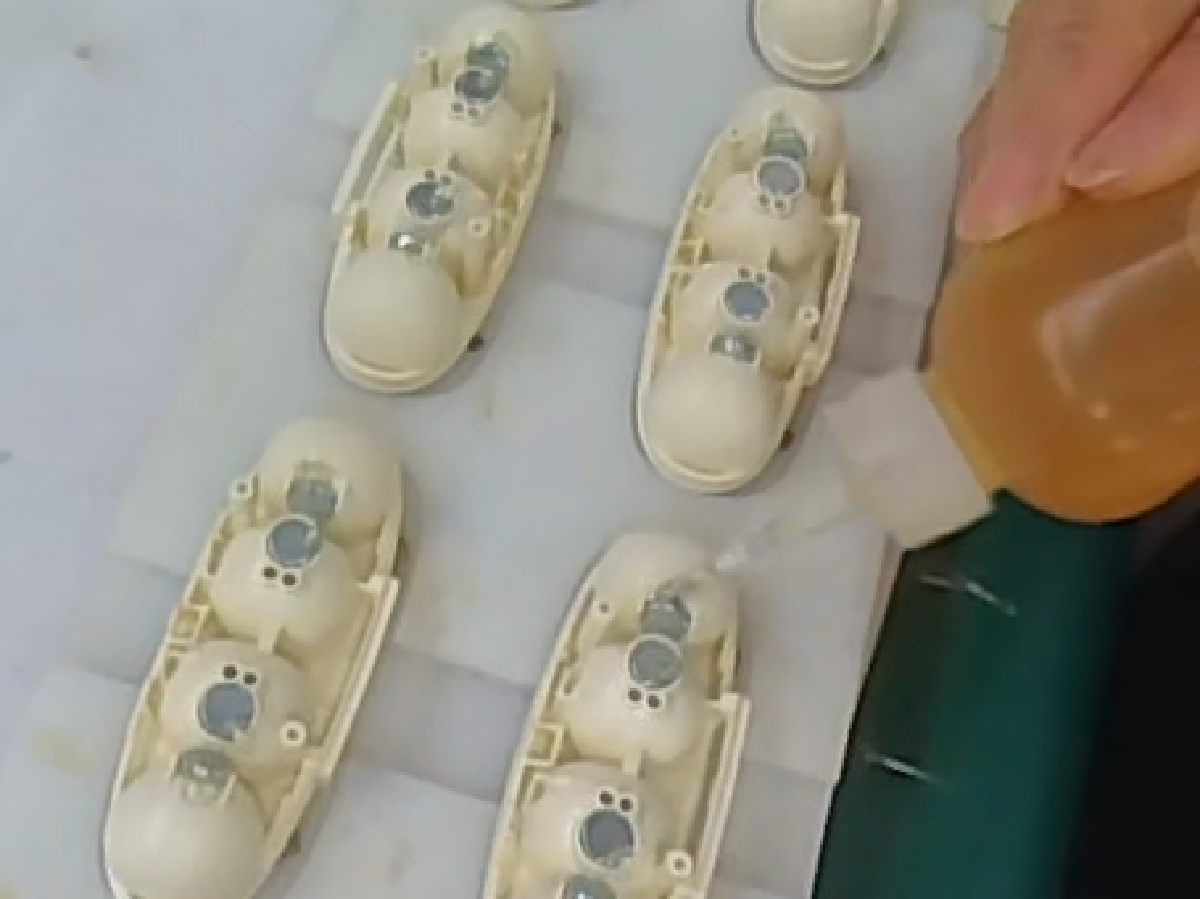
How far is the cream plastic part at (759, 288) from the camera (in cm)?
22.8
